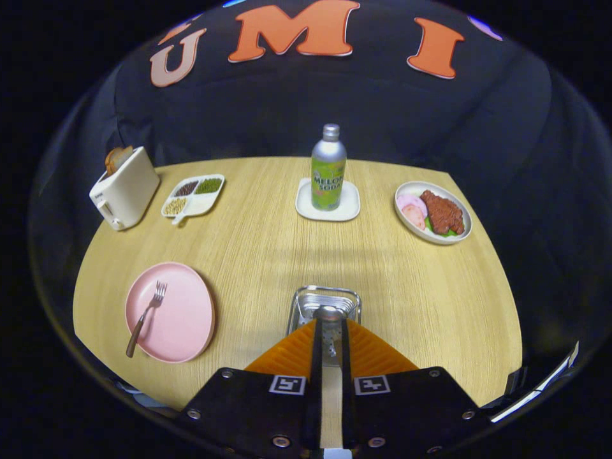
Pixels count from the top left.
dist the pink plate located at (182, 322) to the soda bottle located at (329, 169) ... 15 inches
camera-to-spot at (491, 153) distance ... 18 inches
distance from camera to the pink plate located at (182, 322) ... 11 inches
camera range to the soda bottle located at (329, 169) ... 13 inches
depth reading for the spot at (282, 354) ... 4 inches
